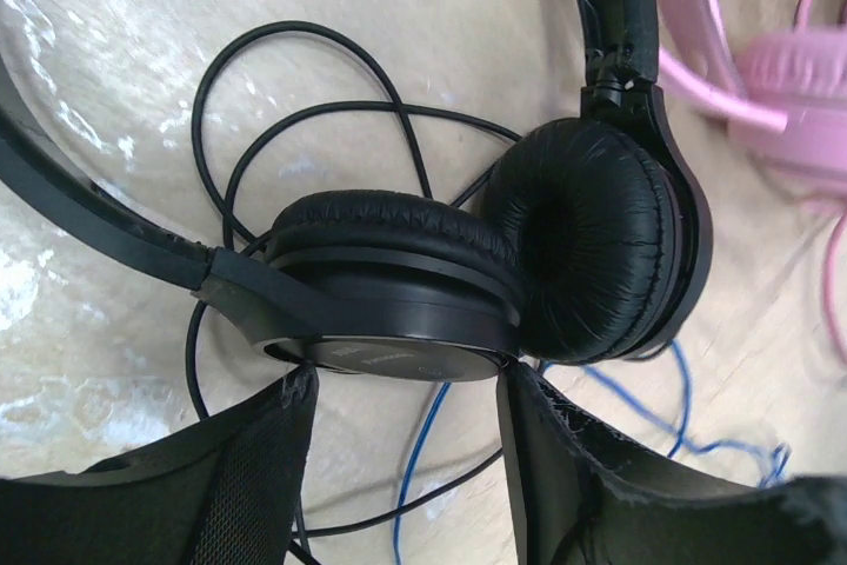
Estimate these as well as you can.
**From which side of the photo should a sideways-moving cover start so that the pink headphones stays visible longer than the ear cup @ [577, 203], left or right?**
Left

**If the gripper drifted off the ear cup and ended up over the pink headphones, which way did it drift, right or left?**
Right

**Suppose a haze effect is added that grows stronger toward the bottom of the picture; which of the pink headphones or the ear cup looks hazier?**
The ear cup

